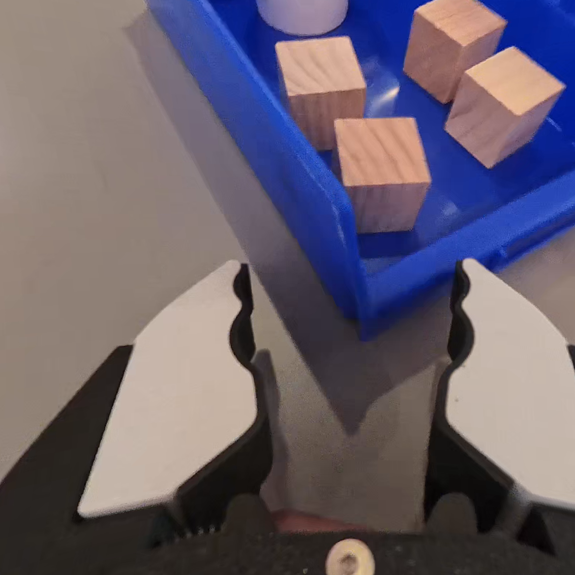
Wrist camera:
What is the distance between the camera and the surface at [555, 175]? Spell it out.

twenty-one centimetres

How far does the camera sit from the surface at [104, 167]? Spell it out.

twenty-three centimetres

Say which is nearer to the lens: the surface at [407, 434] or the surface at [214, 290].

the surface at [214, 290]

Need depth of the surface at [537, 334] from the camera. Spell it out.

eight centimetres

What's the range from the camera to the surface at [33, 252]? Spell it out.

twenty-one centimetres

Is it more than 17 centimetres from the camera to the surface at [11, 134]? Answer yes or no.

yes

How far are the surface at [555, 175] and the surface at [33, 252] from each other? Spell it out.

twenty-eight centimetres

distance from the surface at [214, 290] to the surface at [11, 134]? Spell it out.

twenty centimetres

